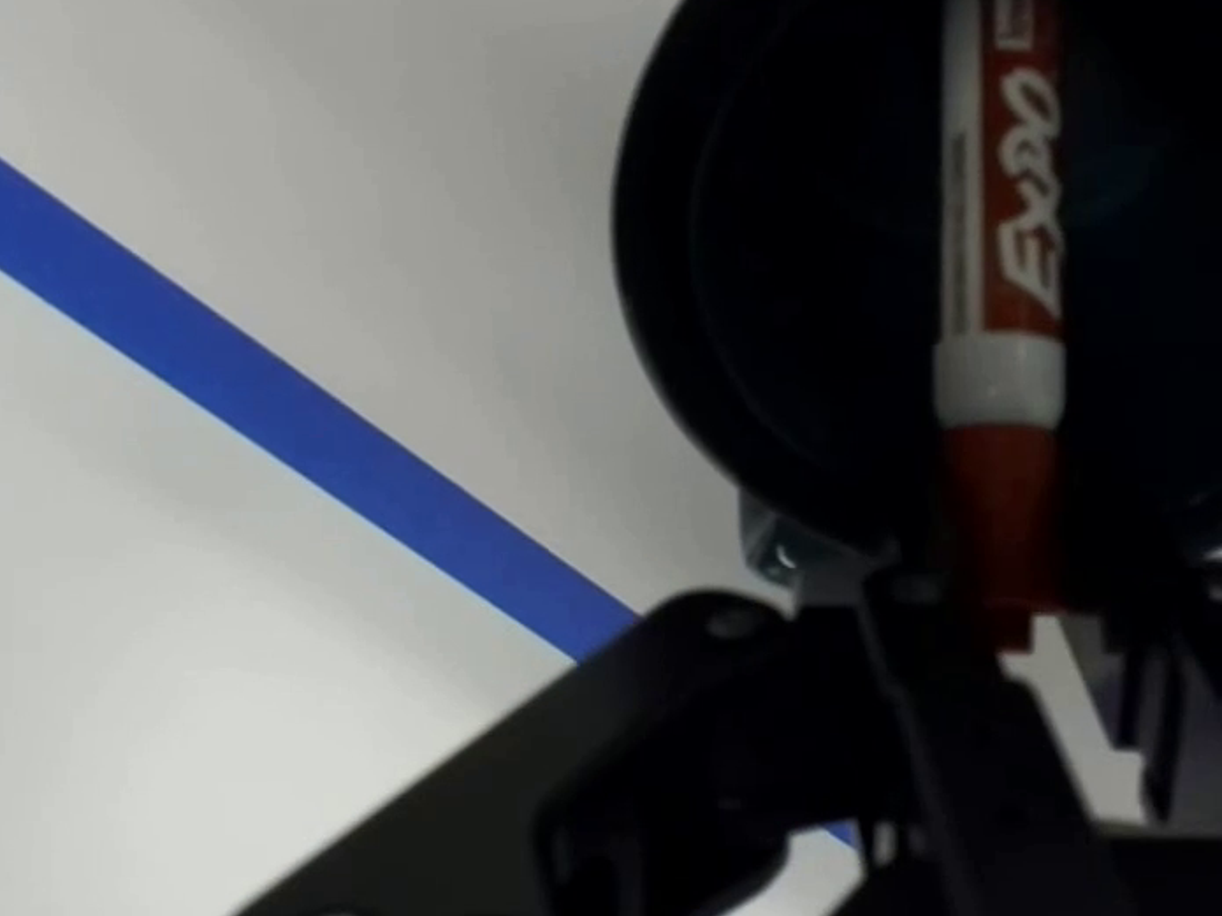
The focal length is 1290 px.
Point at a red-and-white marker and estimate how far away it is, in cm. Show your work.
Position in the image: (999, 356)
Edge pixels: (941, 276), (1061, 276)
Span in pixels = 1061 - 941 = 120 px
Real span ~ 1.5 cm
Distance from the camera = focal length * real span / span in pixels = 1290 * 1.5 / 120 = 16.1 cm
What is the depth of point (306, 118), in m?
0.241
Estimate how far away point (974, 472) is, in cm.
16.1
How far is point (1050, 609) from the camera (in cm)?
15.4
